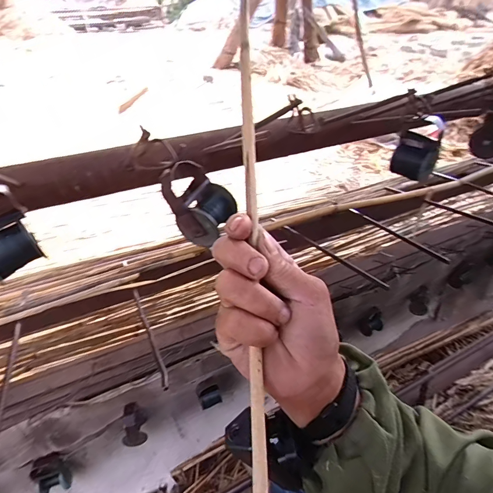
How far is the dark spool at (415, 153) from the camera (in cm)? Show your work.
Endpoints: (423, 135), (407, 178)
Physical span ≈ 6.1 cm
Span in pixels = √((423 - 407)² + (178 - 135)²) = 46 px
Focal length ≈ 340 px
Depth = focal length × physical span / span in pixels = 340 × 6.1 / 46 = 45.1 cm
